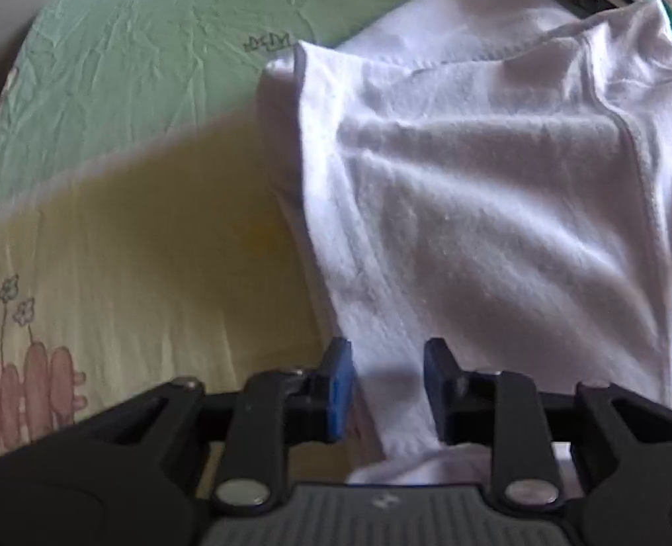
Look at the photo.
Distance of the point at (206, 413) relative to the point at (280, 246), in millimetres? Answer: Somewhere around 136 millimetres.
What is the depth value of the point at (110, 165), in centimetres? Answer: About 26.0 centimetres.
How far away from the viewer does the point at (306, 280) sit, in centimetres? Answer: 20.9 centimetres or so.
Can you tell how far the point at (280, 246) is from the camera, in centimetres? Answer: Close to 21.9 centimetres.
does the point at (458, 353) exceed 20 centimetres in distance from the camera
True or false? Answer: false
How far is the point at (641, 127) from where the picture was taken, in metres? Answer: Around 0.174 metres.
